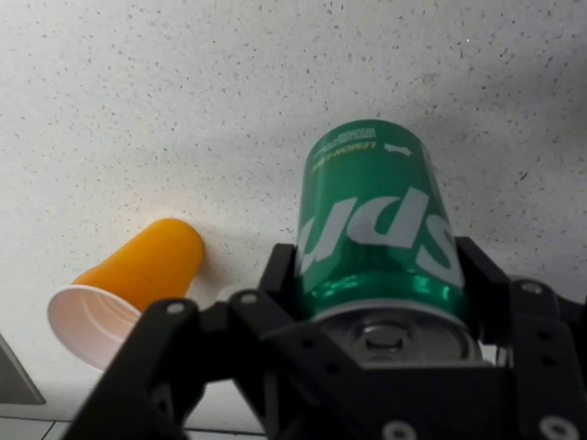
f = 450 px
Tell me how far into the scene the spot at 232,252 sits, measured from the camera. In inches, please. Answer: The depth is 15.8 inches.
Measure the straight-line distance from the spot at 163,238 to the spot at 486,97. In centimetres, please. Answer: Around 25.8 centimetres, point to point.
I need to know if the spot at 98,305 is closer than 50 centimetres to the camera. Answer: yep
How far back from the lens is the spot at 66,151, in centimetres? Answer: I'd say 37.5 centimetres.
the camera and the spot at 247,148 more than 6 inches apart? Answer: yep
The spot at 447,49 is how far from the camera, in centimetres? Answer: I'd say 27.3 centimetres.
